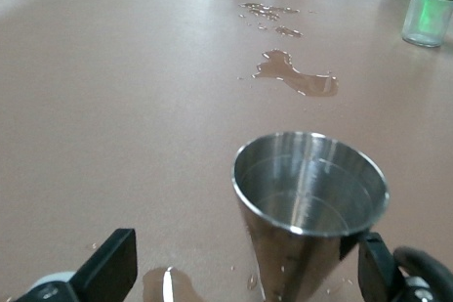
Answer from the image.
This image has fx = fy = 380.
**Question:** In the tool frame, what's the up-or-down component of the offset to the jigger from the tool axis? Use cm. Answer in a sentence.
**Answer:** The up/down offset of the jigger from the tool axis, in the tool frame, is 3.5 cm up.

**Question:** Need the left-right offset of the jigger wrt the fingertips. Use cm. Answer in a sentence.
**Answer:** Lining my fingers up with the jigger takes a sideways move of 2.4 cm to the right.

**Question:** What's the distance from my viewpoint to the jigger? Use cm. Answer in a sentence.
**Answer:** The estimated depth of the jigger from the camera is 13.4 cm.

